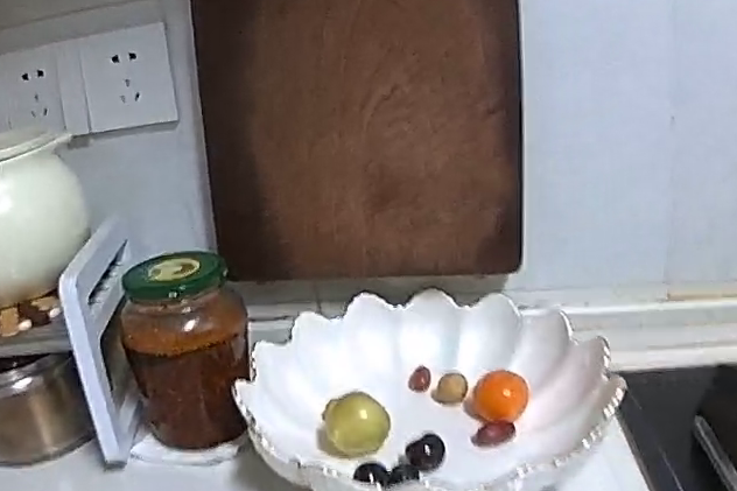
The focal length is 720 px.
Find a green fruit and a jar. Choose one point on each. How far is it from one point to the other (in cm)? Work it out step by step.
Green fruit: pixel (352, 421), depth ≈ 51.0 cm
Jar: pixel (184, 321), depth ≈ 52.4 cm
Difference across the image ≈ 14.2 cm
Depth difference = 52.4 - 51.0 = 1.4 cm
Distance = √(difference across the image² + depth difference²) = √(14.2² + 1.4²) = 14.3 cm
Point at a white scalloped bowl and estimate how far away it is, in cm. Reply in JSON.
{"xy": [378, 342], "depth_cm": 63.0}
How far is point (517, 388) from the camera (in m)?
0.537
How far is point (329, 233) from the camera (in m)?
0.609
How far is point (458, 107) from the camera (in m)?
0.555
